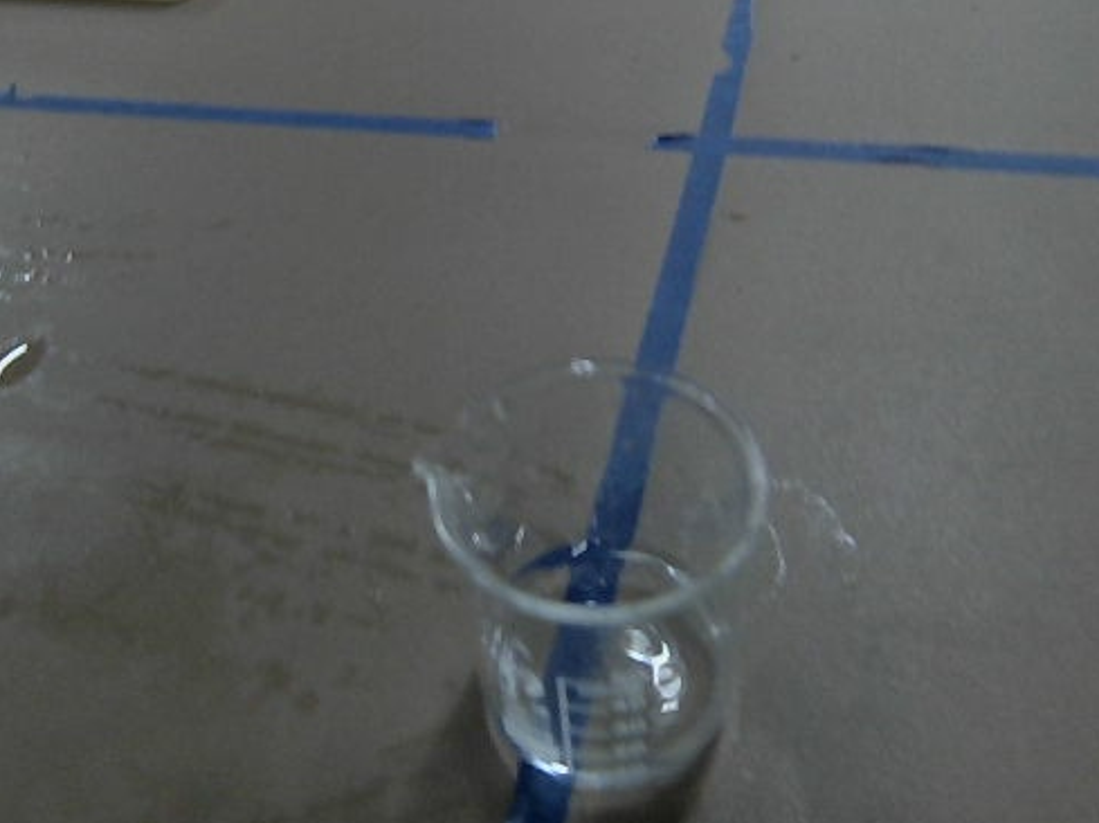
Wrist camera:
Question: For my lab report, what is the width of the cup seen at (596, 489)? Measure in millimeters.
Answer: 60 millimetres

